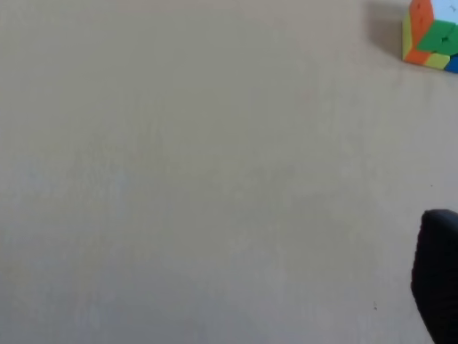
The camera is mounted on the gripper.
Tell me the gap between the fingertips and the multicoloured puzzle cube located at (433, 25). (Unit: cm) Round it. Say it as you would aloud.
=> forty centimetres
